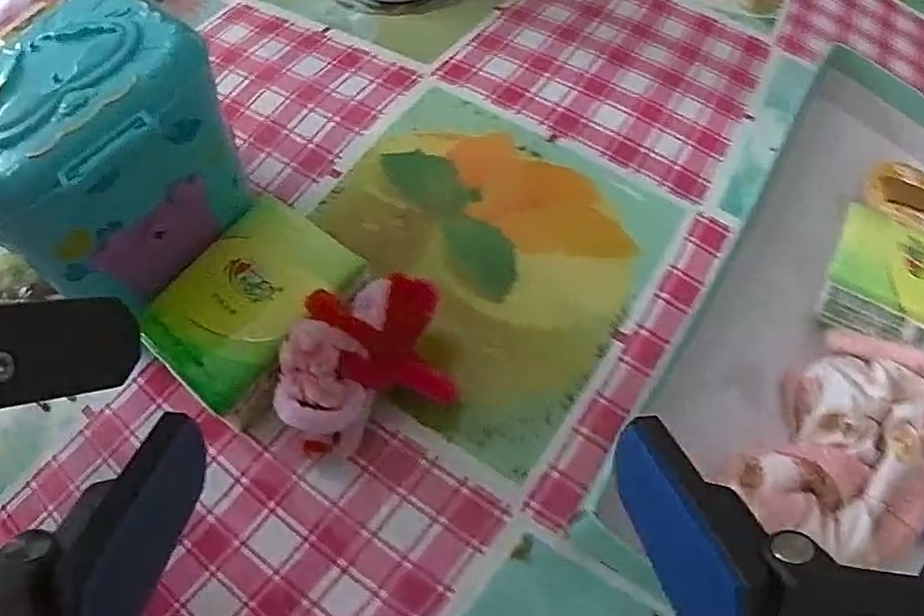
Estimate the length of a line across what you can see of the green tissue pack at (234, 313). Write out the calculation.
Physical span ≈ 6.2 cm
Edge pixels: (175, 374), (319, 228)
Apparent span = √((319 - 175)² + (374 - 228)²) = 205 px
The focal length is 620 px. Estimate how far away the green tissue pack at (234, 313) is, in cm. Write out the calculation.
Distance = focal length × physical span / apparent span = 620 × 6.2 / 205 = 18.8 cm
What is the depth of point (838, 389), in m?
0.14
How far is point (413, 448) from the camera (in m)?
0.17
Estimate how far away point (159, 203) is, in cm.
16.4
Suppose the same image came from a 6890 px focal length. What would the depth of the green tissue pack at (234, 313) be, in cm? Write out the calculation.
Distance = focal length × physical span / apparent span = 6890 × 6.2 / 205 = 208.4 cm
